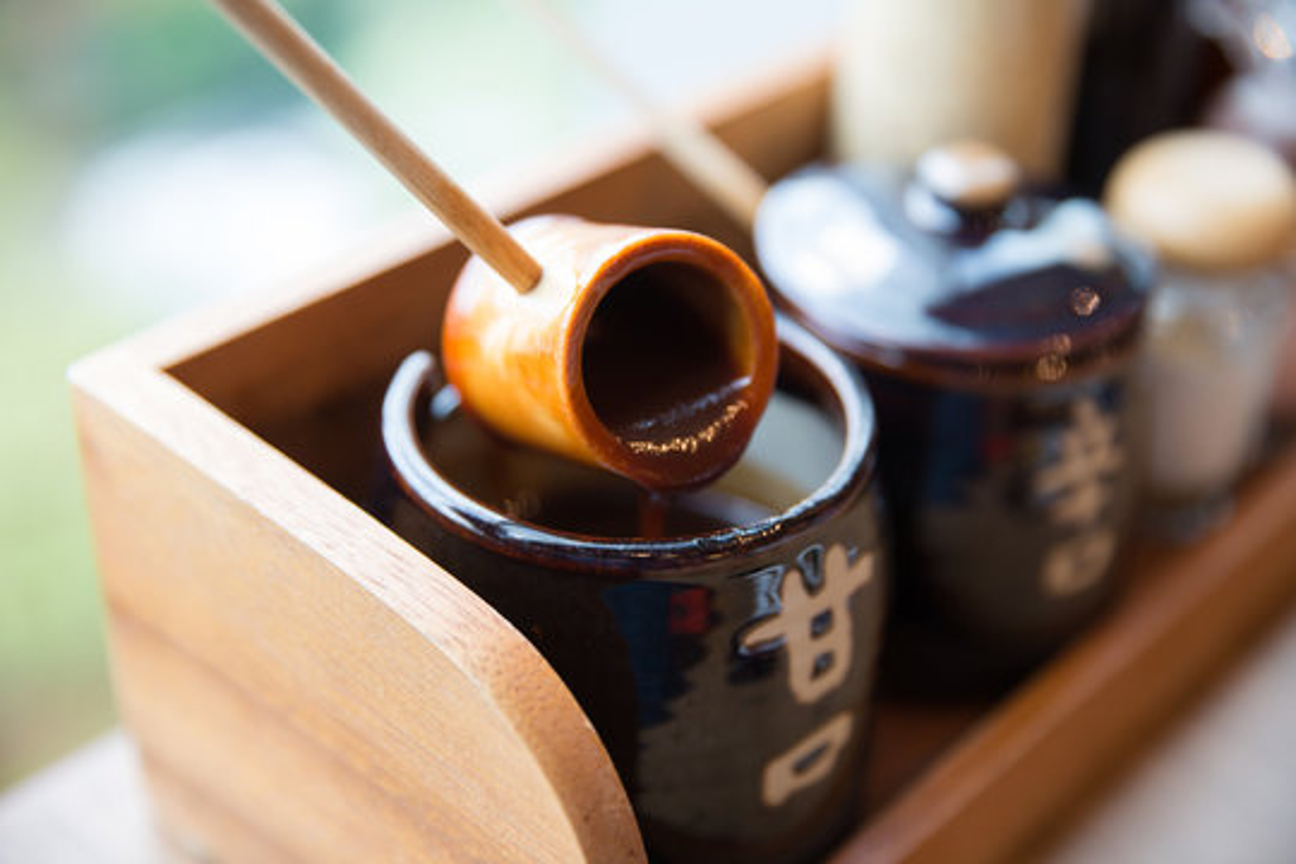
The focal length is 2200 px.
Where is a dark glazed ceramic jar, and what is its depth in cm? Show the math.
Position in the image: (978, 392)
Edges: (925, 157), (1035, 661)
Size in pixels = sqrt((1035 - 925)^2 + (661 - 157)^2) = 516 px
True size: about 11.0 cm
Distance from the camera = focal length * true size / size in pixels = 2200 * 11.0 / 516 = 46.9 cm
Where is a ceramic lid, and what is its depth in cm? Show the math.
Position in the image: (954, 267)
Edges: (757, 234), (1141, 301)
Size in pixels = sqrt((1141 - 757)^2 + (301 - 234)^2) = 390 px
True size: about 8.3 cm
Distance from the camera = focal length * true size / size in pixels = 2200 * 8.3 / 390 = 46.8 cm
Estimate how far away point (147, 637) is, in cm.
45.2
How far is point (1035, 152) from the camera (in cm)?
55.7
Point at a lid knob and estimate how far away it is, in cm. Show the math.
Position in the image: (968, 174)
Edges: (915, 166), (1018, 181)
Size in pixels = sqrt((1018 - 915)^2 + (181 - 166)^2) = 104 px
True size: about 2.3 cm
Distance from the camera = focal length * true size / size in pixels = 2200 * 2.3 / 104 = 48.7 cm
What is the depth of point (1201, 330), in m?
0.53
